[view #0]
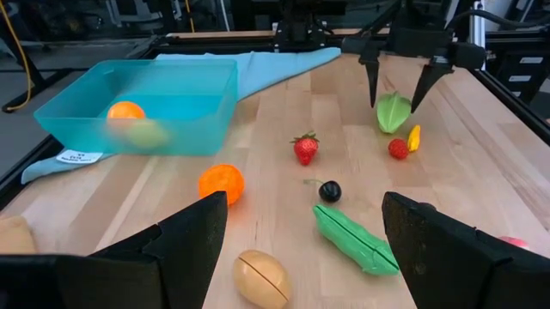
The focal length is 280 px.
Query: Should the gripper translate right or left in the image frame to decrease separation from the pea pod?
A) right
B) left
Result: A)
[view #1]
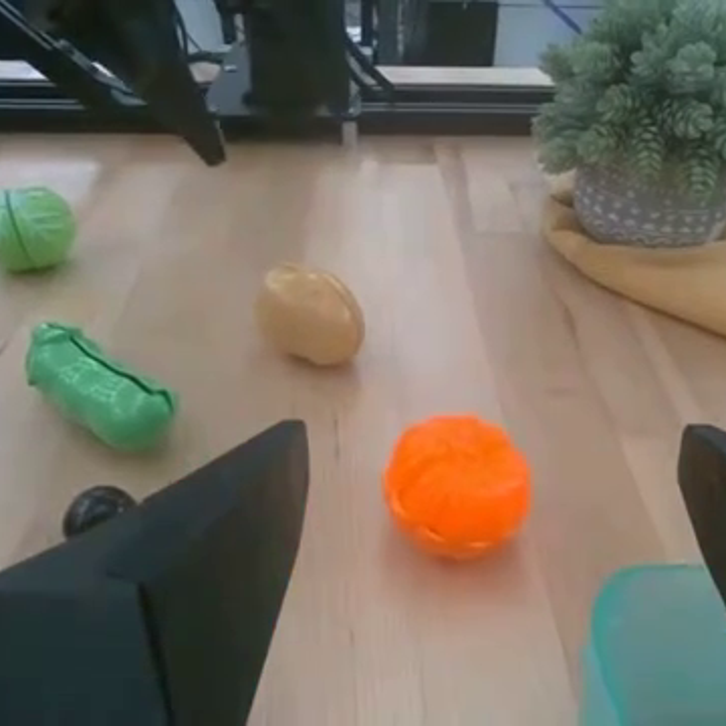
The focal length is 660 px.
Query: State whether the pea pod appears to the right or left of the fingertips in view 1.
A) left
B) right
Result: A)
